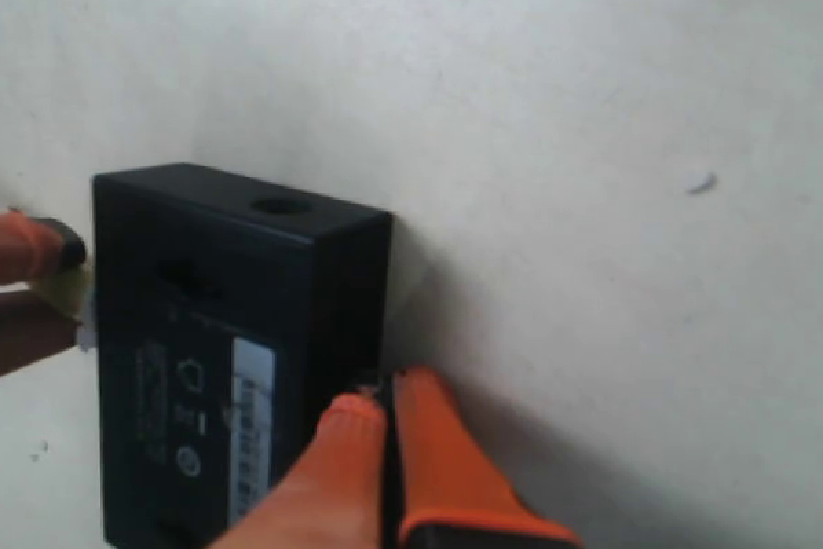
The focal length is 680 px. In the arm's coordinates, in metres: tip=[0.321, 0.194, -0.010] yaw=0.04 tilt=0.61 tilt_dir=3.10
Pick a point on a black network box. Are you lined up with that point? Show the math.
Black network box: at (241, 285)
Spot straight below the gripper: (408, 406)
Error right in the image ≈ -0.016 m
Error up in the image ≈ 0.028 m
Image right, in the arm's axes = (cos(yaw), sin(yaw)) = (cos(0.04), sin(0.04)) = (0.999, 0.040)
Image up, in the arm's axes = (-sin(yaw), cos(yaw)) = (-0.040, 0.999)
Move = error right * image right + error up * image up = -0.016 * (0.999, 0.040) + 0.028 * (-0.040, 0.999) = (-0.017, 0.027) m
Goal = tip + move = (0.321, 0.194) + (-0.017, 0.027) = (0.304, 0.221) m
Distance to move = sqrt((-0.017)^2 + 0.027^2) = 0.032 m
Lined up (within 0.02 m)? 0.032 >= 0.02, so no
